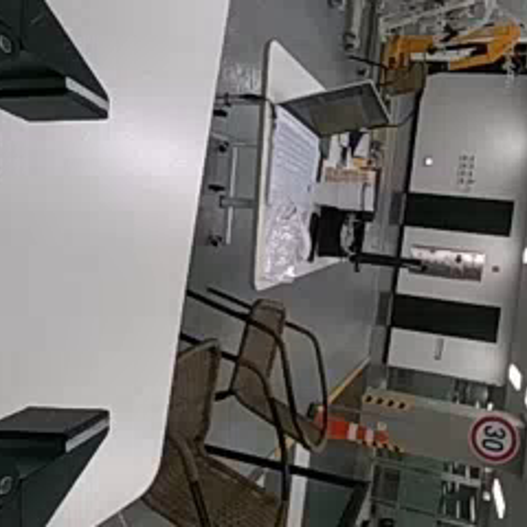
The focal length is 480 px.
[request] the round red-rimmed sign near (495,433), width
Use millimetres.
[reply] 436
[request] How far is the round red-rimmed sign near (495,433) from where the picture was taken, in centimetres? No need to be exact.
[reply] 446
